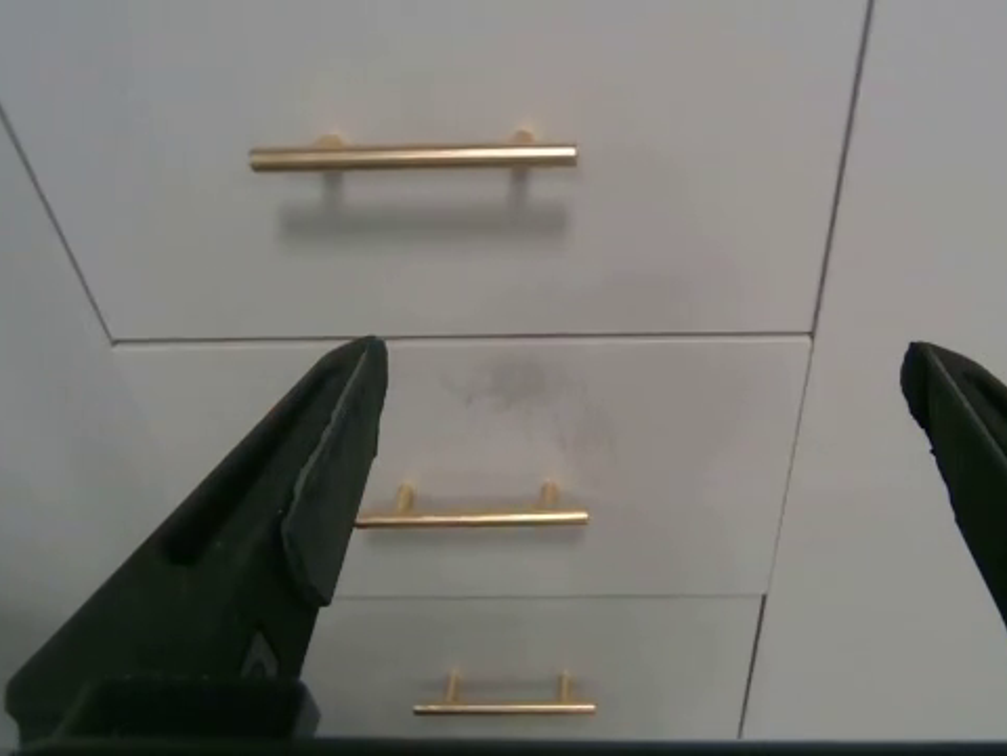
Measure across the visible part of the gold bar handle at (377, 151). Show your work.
True size ≈ 14.2 cm
Edges: (250, 153), (575, 149)
Size in pixels = √((575 − 250)² + (153 − 149)²) = 325 px
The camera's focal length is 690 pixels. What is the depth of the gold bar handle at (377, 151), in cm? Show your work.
Depth = focal length × true size / size in pixels = 690 × 14.2 / 325 = 30.1 cm
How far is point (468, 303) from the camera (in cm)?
37.8
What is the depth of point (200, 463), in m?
0.45
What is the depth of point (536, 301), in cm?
37.8
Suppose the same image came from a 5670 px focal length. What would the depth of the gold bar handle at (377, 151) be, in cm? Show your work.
Depth = focal length × true size / size in pixels = 5670 × 14.2 / 325 = 247.7 cm
